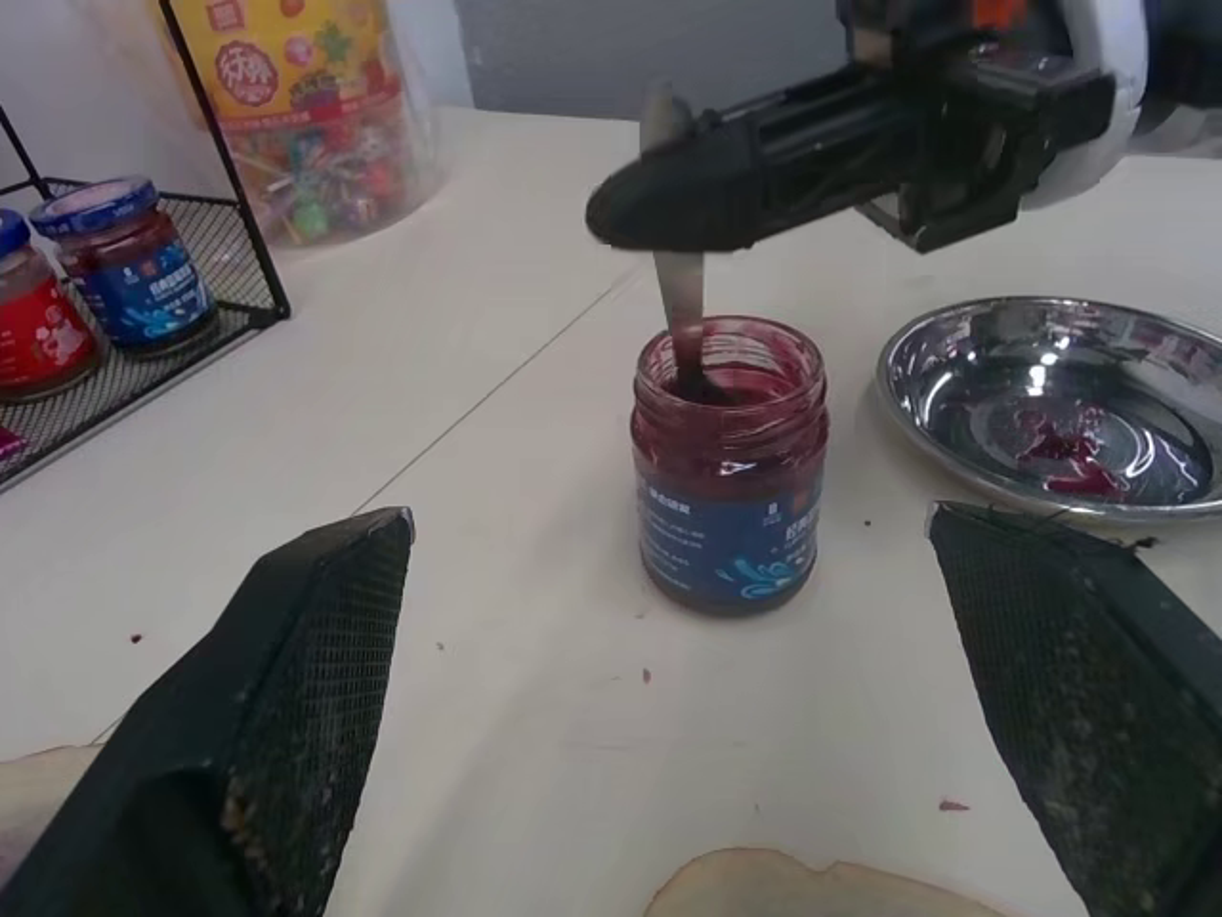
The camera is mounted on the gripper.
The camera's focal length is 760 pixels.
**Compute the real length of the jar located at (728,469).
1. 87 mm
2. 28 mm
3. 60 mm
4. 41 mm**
1.

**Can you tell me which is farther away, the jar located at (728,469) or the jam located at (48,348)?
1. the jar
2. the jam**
2.

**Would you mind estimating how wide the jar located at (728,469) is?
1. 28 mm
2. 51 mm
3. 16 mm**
2.

